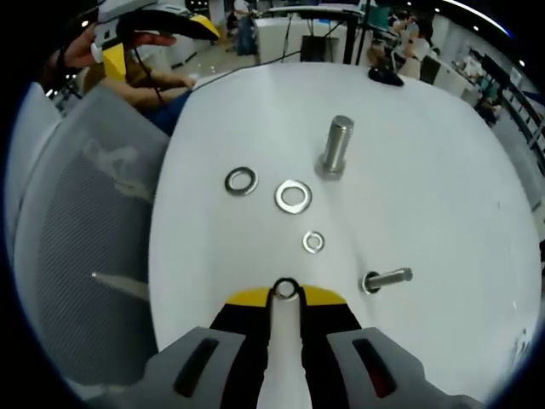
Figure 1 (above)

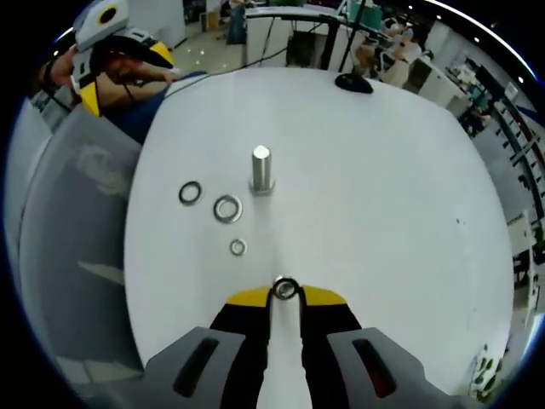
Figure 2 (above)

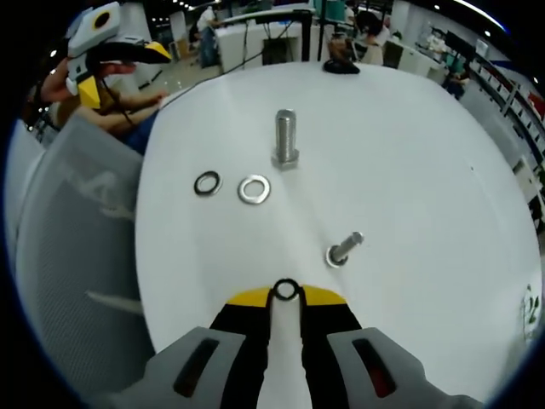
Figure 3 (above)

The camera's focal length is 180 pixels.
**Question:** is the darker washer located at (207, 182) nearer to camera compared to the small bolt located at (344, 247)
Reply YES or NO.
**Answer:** NO.

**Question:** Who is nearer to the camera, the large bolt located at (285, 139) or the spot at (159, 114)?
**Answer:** Looks like the large bolt located at (285, 139).

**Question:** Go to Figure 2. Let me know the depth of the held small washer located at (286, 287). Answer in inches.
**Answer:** Maybe 5.0 in.

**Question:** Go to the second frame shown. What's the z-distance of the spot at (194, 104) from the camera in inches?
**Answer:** About 11.5 in from the camera.

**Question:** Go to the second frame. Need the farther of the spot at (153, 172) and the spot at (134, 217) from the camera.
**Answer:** That would be the spot at (153, 172).

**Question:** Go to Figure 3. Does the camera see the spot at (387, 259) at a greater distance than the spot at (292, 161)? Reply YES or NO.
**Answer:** NO.

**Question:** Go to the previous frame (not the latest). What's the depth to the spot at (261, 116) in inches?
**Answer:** The spot at (261, 116) sits about 11.1 in away.

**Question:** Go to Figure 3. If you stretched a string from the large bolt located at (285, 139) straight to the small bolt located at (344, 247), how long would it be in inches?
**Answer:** That's roughly 4.5 in.

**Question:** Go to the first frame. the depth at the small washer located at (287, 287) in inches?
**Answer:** About 5.0 in.

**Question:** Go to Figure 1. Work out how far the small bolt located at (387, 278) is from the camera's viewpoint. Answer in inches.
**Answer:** The camera is 3.9 in from the small bolt located at (387, 278).

